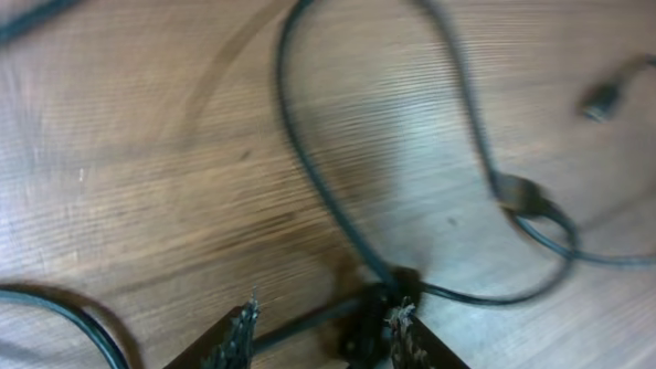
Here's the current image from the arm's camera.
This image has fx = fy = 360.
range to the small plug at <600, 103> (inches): 11.6
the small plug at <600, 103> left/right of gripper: right
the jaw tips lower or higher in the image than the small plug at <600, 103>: lower
